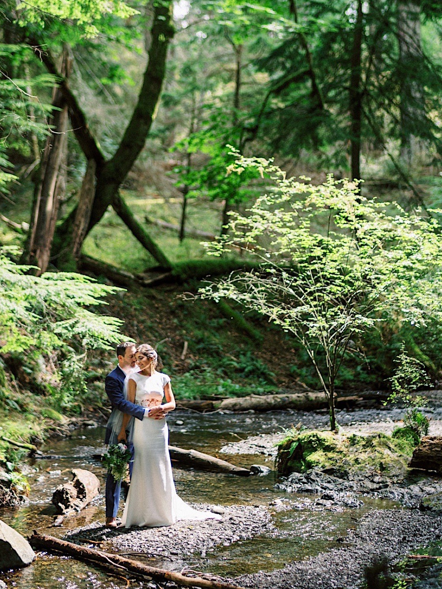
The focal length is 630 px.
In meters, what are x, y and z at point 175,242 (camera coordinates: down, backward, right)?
(-1.80, -21.43, -1.55)

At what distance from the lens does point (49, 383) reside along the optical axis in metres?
11.5

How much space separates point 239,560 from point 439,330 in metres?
10.6

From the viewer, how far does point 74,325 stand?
26.0 ft

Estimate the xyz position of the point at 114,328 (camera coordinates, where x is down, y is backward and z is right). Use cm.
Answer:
(44, -812, -137)

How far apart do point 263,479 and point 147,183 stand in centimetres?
1838

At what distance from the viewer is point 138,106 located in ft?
46.2

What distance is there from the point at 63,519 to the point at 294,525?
2372mm

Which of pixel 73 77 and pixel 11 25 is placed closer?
pixel 11 25

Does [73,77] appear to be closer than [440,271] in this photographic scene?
No

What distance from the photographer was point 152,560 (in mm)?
5418

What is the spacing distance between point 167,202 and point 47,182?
11.5 meters

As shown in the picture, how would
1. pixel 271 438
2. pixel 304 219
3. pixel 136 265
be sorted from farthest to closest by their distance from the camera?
pixel 136 265, pixel 271 438, pixel 304 219

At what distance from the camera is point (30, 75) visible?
44.2 ft

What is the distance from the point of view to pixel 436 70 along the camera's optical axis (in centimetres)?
1475

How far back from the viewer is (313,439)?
852cm

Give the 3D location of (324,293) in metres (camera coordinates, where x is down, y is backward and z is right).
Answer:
(-0.02, -8.80, 1.44)

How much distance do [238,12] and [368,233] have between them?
7646mm

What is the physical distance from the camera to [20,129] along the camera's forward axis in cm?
784

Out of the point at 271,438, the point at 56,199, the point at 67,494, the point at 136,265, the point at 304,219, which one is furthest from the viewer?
the point at 136,265

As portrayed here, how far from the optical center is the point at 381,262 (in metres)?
8.01

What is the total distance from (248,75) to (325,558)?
19903mm
